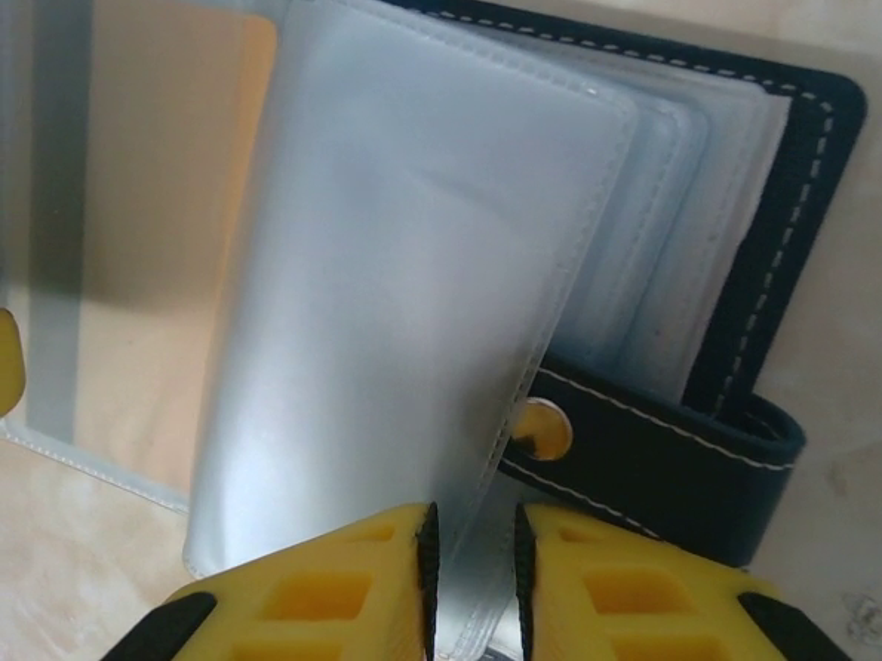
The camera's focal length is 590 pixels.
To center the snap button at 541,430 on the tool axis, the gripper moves 1 centimeter to the right and 2 centimeters up.
